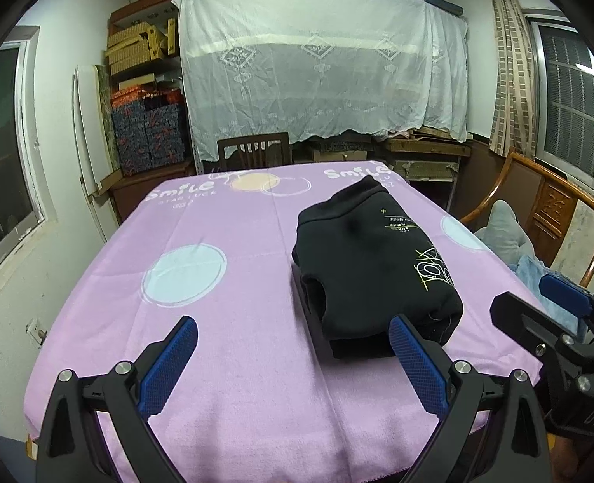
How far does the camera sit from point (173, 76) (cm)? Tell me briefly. Relative to the camera, point (173, 76) sits at a depth of 132.3 cm.
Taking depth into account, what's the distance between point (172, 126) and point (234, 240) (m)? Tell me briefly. From point (172, 126) to point (234, 240) it is 1.271 m.
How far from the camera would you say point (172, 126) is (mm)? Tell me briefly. Point (172, 126) sits 1236 mm from the camera.
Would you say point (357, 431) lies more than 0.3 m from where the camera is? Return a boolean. false
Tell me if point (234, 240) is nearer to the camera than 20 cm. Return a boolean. false
